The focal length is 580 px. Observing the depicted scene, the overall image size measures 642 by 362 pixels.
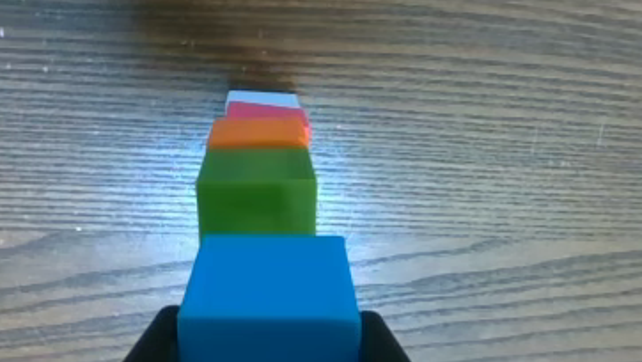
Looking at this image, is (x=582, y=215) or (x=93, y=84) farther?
(x=582, y=215)

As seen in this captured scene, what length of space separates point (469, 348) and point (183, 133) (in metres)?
0.16

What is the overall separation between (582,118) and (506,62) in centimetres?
3.9

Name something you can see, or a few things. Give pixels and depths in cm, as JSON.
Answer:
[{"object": "orange cube", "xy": [261, 128], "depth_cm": 15.3}, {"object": "green cube", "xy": [256, 192], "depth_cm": 12.8}, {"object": "blue cube", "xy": [270, 346], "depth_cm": 8.1}]

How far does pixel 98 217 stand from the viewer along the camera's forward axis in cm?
22.9

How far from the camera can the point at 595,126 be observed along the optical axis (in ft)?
0.78

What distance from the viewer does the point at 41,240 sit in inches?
9.04

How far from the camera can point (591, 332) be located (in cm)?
26.9

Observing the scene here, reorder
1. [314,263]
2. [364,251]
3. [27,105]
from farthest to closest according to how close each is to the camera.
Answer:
1. [364,251]
2. [27,105]
3. [314,263]

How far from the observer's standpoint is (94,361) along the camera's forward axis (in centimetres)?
25.0

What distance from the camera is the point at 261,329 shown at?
0.263 ft

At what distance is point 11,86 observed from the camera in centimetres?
20.9

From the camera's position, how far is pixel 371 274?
0.816 ft

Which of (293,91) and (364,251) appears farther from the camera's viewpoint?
(364,251)

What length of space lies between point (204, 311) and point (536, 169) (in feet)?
0.63

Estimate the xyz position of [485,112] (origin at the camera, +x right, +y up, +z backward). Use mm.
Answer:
(63, 27, -231)

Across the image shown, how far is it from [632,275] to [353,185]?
0.13 metres

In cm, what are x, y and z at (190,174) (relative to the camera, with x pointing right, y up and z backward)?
(-5.2, 0.3, -22.7)
